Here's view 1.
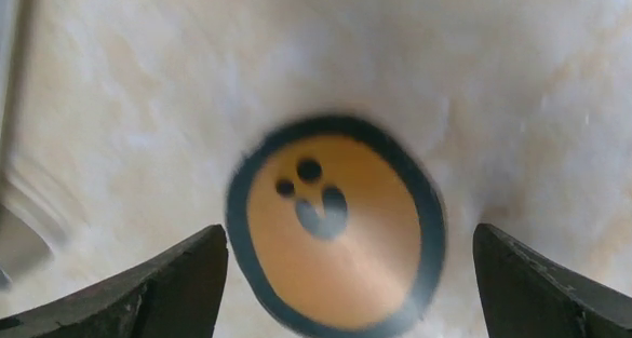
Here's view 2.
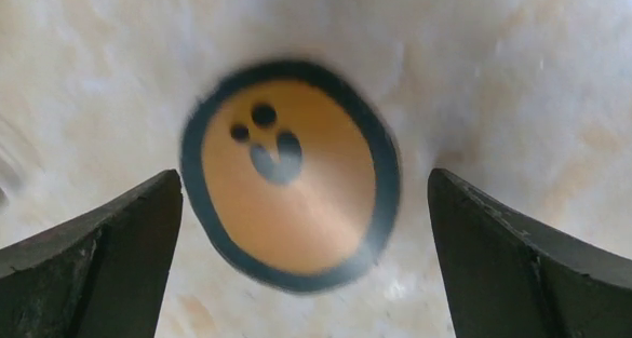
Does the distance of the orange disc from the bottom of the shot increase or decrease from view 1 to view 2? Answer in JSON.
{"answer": "increase"}
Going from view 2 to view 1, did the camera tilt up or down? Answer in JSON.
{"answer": "up"}
